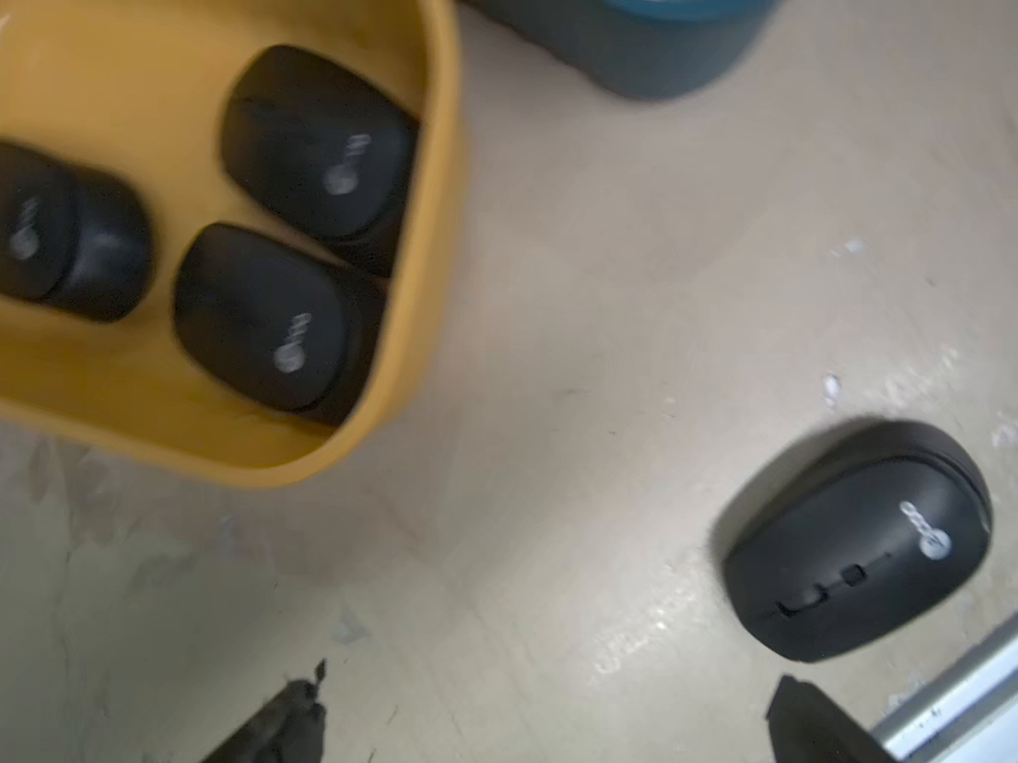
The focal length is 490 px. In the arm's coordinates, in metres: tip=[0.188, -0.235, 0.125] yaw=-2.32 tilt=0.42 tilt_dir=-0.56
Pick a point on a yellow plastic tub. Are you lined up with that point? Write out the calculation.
Yellow plastic tub: at (103, 81)
Where the gripper would land: (582, 540)
Error right in the image ≈ -0.199 m
Error up in the image ≈ 0.180 m
Image right, in the arm's axes = (cos(yaw), sin(yaw)) = (cos(-2.32), sin(-2.32)) = (-0.681, -0.732)
Image up, in the arm's axes = (-sin(yaw), cos(yaw)) = (0.732, -0.681)
Move = error right × image right + error up × image up = -0.199 × (-0.681, -0.732) + 0.180 × (0.732, -0.681) = (0.267, 0.023) m
Goal = tip + move = (0.188, -0.235) + (0.267, 0.023) = (0.455, -0.212) m
Distance to move = √(0.267² + 0.023²) = 0.268 m
Lined up (within 0.02 m)? 0.268 ≥ 0.02, so no
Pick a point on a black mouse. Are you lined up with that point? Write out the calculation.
Black mouse: at (870, 536)
Where the gripper would land: (582, 540)
Error right in the image ≈ 0.102 m
Error up in the image ≈ 0.010 m
Image right, in the arm's axes = (cos(yaw), sin(yaw)) = (cos(-2.32), sin(-2.32)) = (-0.681, -0.732)
Image up, in the arm's axes = (-sin(yaw), cos(yaw)) = (0.732, -0.681)
Move = error right × image right + error up × image up = 0.102 × (-0.681, -0.732) + 0.010 × (0.732, -0.681) = (-0.062, -0.081) m
Goal = tip + move = (0.188, -0.235) + (-0.062, -0.081) = (0.126, -0.316) m
Distance to move = √((-0.062)² + (-0.081)²) = 0.102 m
Lined up (within 0.02 m)? 0.102 ≥ 0.02, so no
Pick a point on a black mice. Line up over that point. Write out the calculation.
Black mice: at (318, 139)
Where the gripper would land: (582, 540)
Error right in the image ≈ -0.089 m
Error up in the image ≈ 0.140 m
Image right, in the arm's axes = (cos(yaw), sin(yaw)) = (cos(-2.32), sin(-2.32)) = (-0.681, -0.732)
Image up, in the arm's axes = (-sin(yaw), cos(yaw)) = (0.732, -0.681)
Move = error right × image right + error up × image up = -0.089 × (-0.681, -0.732) + 0.140 × (0.732, -0.681) = (0.163, -0.030) m
Goal = tip + move = (0.188, -0.235) + (0.163, -0.030) = (0.351, -0.265) m
Distance to move = √(0.163² + (-0.030)²) = 0.166 m
Lined up before the move (within 0.02 m)? 0.166 ≥ 0.02, so no
